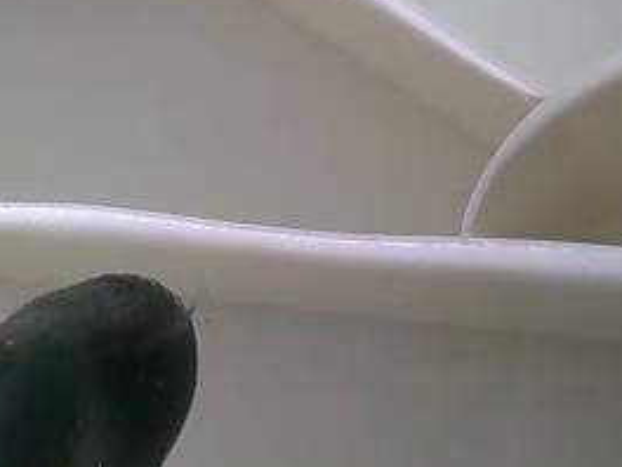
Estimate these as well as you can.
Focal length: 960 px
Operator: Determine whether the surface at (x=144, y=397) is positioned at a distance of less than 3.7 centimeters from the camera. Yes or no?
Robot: No.
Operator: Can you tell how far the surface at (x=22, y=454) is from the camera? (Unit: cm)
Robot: 6.5 centimeters.
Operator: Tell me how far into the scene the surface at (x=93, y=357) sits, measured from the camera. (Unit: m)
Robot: 0.081 meters.
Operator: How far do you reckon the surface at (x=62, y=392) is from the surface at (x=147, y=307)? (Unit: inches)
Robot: 0.8 inches.
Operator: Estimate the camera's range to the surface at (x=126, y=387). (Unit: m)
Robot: 0.086 meters.
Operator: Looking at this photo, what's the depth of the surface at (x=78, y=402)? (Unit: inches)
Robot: 3.0 inches.
